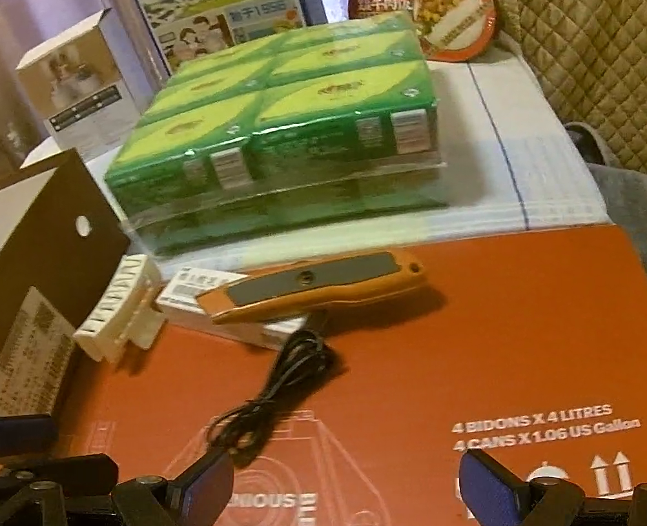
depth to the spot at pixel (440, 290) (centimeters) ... 32.0
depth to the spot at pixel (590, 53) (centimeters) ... 57.2
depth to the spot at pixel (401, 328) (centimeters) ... 30.7
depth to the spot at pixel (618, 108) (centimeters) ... 62.1
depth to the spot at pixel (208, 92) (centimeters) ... 42.4
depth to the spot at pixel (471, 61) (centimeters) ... 55.6
